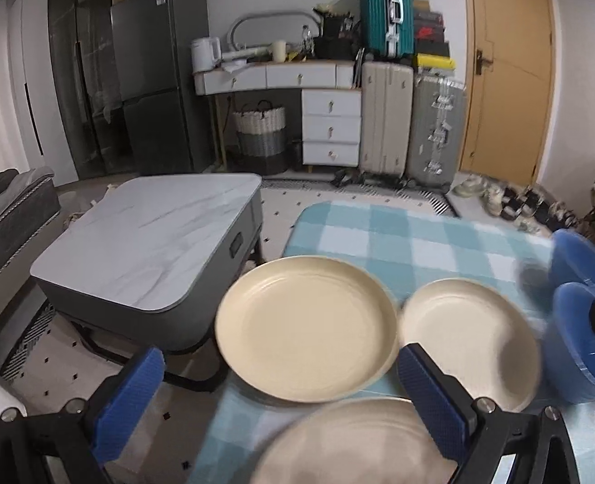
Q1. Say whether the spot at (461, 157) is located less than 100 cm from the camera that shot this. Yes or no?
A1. No

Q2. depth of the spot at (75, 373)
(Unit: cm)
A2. 61.0 cm

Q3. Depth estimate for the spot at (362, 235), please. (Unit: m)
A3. 0.445 m

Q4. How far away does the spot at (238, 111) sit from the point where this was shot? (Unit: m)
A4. 1.641 m

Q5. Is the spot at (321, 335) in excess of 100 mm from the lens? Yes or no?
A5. Yes

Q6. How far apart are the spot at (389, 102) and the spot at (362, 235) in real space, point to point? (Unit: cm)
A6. 128.2 cm

